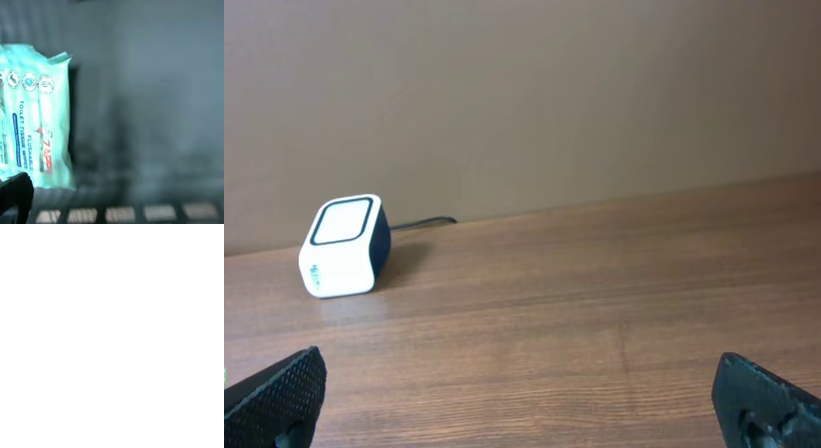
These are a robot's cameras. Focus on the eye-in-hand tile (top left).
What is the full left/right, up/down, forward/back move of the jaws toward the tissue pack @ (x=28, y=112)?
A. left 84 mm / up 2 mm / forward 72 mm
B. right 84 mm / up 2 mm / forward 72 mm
A
